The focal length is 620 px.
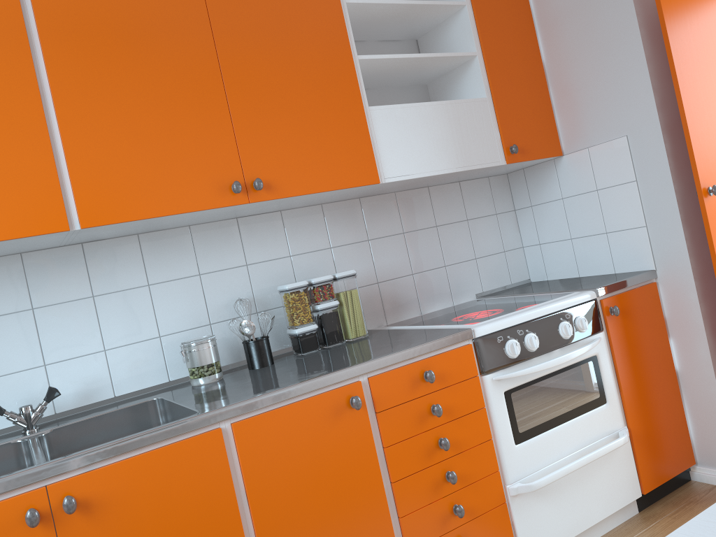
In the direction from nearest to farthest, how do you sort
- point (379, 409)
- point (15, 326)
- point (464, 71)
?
point (379, 409)
point (15, 326)
point (464, 71)

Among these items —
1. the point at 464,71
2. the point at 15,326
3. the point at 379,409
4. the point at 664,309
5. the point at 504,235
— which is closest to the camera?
the point at 379,409

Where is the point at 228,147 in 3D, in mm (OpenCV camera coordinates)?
(-358, -367, 1997)

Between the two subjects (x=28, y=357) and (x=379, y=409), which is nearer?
(x=379, y=409)

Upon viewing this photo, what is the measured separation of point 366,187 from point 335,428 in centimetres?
94

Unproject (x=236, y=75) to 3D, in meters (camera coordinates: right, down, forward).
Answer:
(-0.34, -0.61, 2.04)

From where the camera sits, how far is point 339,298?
2.33 meters

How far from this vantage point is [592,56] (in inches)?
100

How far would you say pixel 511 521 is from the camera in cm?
201

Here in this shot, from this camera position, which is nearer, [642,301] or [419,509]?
[419,509]

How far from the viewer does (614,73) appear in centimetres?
248

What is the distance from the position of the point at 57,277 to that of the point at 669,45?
2.30m

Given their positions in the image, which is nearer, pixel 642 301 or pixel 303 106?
pixel 303 106

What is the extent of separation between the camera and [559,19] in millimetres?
2647

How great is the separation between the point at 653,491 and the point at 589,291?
826 millimetres

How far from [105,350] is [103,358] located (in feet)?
0.09

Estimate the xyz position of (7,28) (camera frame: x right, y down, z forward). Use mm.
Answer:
(-923, -648, 1722)

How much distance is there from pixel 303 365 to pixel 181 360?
498 millimetres

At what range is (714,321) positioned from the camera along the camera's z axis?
2.39 metres

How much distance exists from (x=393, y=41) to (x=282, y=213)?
101 centimetres

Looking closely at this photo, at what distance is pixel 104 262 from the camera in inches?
83.5

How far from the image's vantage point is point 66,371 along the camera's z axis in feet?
6.65

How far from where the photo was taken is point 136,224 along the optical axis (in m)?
1.94
